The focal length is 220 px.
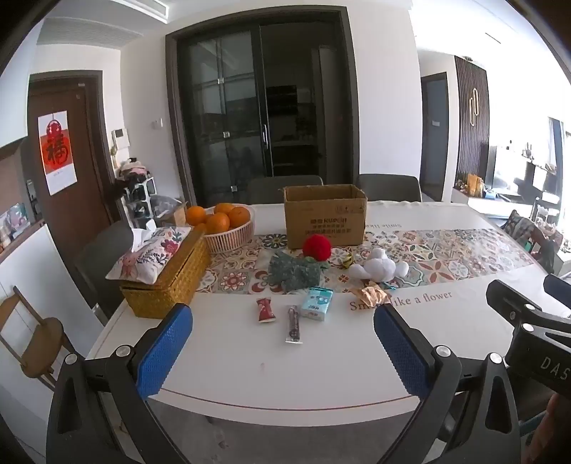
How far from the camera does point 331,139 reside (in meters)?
1.76

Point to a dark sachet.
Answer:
(293, 324)

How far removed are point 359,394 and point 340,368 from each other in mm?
60

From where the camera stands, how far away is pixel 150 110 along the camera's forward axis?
4.780ft

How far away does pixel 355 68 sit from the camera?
48.44 inches

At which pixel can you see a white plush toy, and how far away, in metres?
(378, 268), 0.474 metres

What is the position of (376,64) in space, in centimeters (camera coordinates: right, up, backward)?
(74.0, 140.4, -118.4)

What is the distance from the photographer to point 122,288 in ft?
1.31

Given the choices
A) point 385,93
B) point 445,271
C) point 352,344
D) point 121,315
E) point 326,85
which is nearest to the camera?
point 352,344

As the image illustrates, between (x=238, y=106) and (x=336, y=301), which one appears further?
(x=238, y=106)

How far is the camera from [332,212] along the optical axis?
587 millimetres

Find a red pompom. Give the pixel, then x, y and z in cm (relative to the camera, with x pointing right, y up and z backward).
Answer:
(317,246), at (8.7, -1.1, -54.9)

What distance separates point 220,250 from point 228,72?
1.64 meters

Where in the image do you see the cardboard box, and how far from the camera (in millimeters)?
(324, 213), 590 millimeters

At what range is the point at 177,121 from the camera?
5.004ft

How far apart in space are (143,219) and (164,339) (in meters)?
2.14

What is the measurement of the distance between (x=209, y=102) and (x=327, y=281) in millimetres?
1805

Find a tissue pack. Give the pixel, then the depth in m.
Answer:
(317, 303), 0.425 m

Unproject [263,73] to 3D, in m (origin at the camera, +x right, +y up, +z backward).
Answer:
(-0.160, 1.373, -1.391)

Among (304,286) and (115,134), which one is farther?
(115,134)

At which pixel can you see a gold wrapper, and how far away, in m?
(371, 295), 0.428 m

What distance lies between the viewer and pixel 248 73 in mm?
1395

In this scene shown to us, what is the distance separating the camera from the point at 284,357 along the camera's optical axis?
0.35 metres
